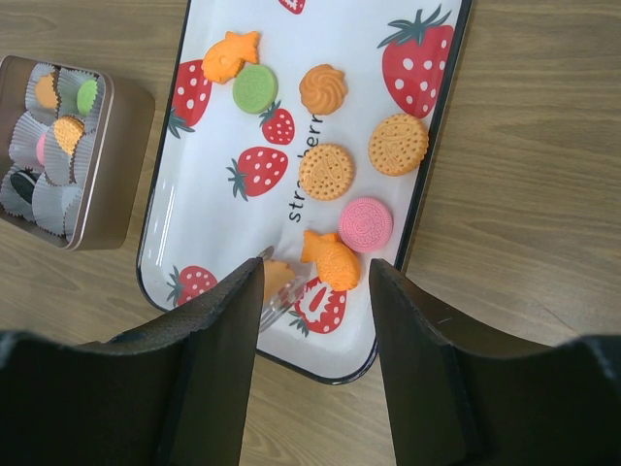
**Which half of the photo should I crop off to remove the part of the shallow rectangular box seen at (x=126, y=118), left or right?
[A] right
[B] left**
B

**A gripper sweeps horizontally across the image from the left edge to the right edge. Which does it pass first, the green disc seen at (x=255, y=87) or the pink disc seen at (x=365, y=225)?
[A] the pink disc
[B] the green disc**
B

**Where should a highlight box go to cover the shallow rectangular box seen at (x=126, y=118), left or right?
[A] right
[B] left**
B

